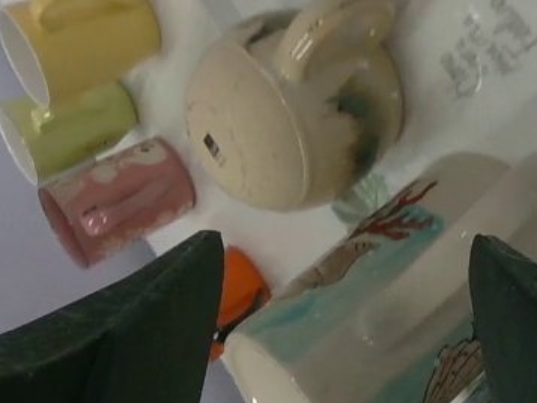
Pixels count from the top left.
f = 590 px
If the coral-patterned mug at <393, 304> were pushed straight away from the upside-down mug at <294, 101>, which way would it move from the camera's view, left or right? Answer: Right.
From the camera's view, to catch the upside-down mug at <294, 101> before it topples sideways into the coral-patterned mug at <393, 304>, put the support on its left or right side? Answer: Right.
